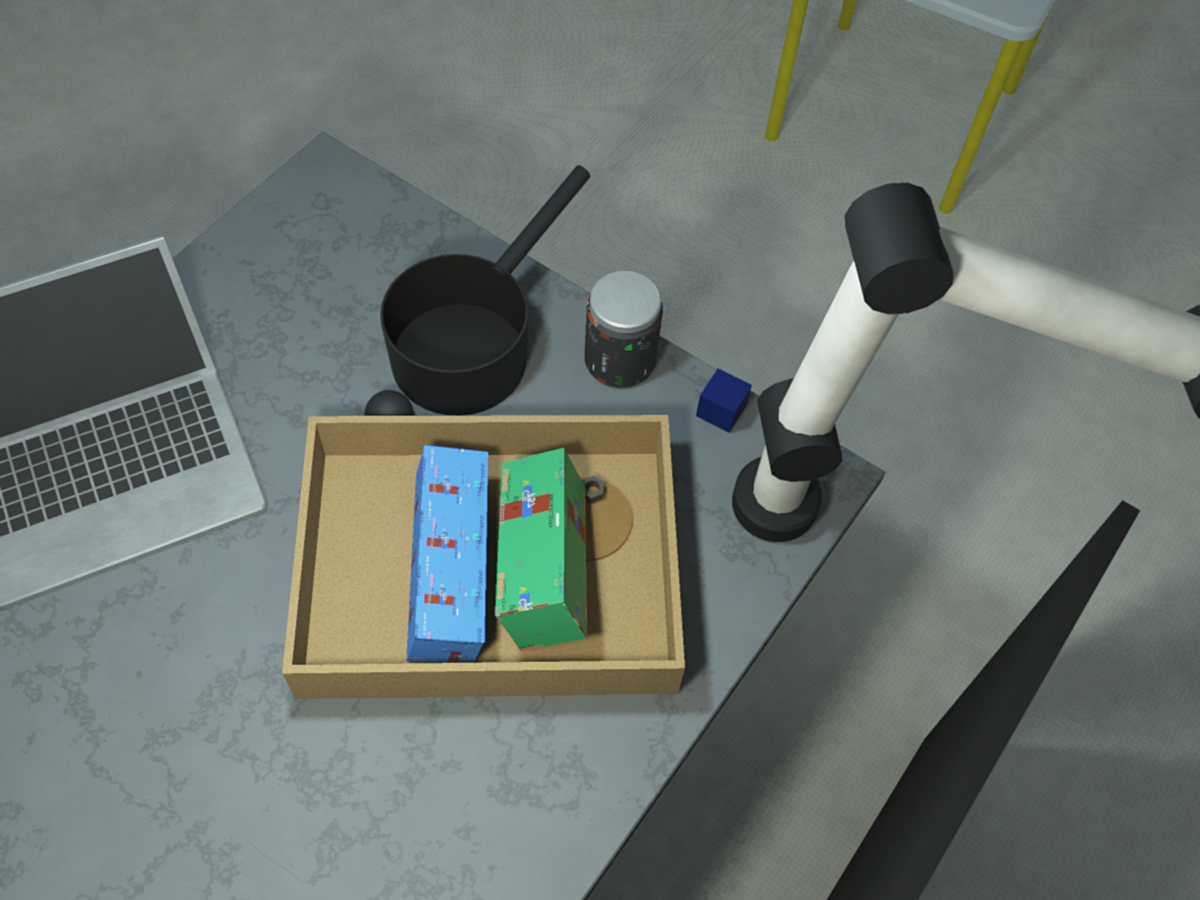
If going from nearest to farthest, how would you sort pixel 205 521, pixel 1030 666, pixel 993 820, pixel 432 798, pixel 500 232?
pixel 1030 666 → pixel 432 798 → pixel 205 521 → pixel 993 820 → pixel 500 232

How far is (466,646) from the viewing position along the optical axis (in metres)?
1.294

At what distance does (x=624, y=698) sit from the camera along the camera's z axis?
1.334 m

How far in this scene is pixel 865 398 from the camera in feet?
7.450

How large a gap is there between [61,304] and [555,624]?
647 mm

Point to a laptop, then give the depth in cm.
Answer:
(109,423), 146.5 cm

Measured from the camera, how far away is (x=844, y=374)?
117.8 centimetres

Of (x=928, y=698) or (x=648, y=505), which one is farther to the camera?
(x=928, y=698)

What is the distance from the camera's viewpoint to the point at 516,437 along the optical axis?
144.2cm

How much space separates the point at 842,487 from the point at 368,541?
546 mm

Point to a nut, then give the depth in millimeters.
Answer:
(596, 484), 1447 millimeters

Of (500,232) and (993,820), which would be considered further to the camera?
(500,232)

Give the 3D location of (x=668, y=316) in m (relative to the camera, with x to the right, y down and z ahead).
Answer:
(0.127, -0.247, 2.346)

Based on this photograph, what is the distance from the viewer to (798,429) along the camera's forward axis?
126.8 centimetres

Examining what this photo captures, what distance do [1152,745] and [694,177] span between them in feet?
4.351

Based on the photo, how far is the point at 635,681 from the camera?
1.303 m

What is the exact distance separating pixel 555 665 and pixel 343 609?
0.841 ft

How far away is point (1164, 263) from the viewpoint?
96.78 inches

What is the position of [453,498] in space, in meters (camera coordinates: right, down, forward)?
(-0.157, 0.052, 1.360)
